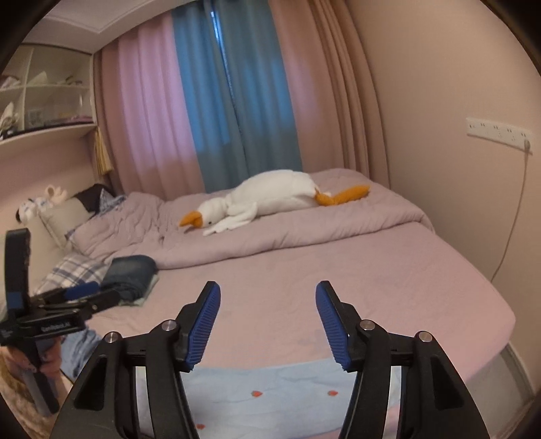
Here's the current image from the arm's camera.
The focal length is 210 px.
For the spot at pixel (244, 348) versus the spot at pixel (352, 148), the deeper object is the spot at pixel (352, 148).
The actual distance between the spot at pixel (244, 348) and the spot at pixel (383, 203) is close to 80 centimetres.
A string stretched from the spot at pixel (283, 221) to the spot at pixel (384, 223) would measure 43 centimetres.
Of the spot at pixel (125, 223) and the spot at pixel (283, 221), nearest the camera position is the spot at pixel (283, 221).
